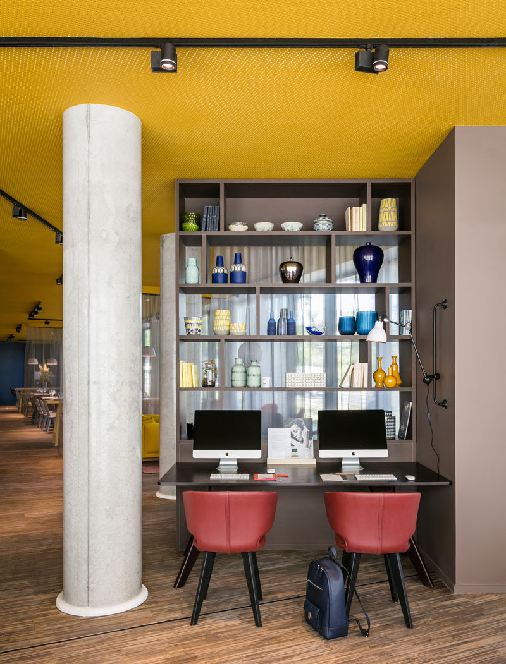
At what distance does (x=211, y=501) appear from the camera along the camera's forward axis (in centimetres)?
333

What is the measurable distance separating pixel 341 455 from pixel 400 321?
4.48 feet

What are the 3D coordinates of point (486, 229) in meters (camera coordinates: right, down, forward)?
(1.67, -0.74, 3.94)

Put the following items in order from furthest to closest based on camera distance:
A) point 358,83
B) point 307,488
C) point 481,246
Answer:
point 307,488, point 481,246, point 358,83

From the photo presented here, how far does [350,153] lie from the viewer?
14.4ft

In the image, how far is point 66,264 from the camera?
362 centimetres

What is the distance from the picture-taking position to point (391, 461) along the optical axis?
4.85 m

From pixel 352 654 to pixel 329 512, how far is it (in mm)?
817

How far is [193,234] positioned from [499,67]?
2.67 metres

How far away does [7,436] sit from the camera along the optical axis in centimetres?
1311

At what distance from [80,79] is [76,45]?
1.28 feet

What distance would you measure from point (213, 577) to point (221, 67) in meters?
3.56

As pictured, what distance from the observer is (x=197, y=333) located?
486 centimetres

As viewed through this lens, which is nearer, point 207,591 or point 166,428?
point 207,591

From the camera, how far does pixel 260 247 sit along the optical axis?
5.29m

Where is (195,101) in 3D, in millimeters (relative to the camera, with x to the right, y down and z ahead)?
(-367, -1480, 3529)

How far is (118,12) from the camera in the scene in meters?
2.65

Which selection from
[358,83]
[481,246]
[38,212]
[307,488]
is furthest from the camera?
[38,212]

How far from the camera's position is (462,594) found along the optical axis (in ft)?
12.6

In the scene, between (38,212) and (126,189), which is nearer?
(126,189)

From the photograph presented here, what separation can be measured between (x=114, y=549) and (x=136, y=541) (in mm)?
174

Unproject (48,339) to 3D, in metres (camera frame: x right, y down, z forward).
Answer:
(-8.54, 0.32, 22.97)
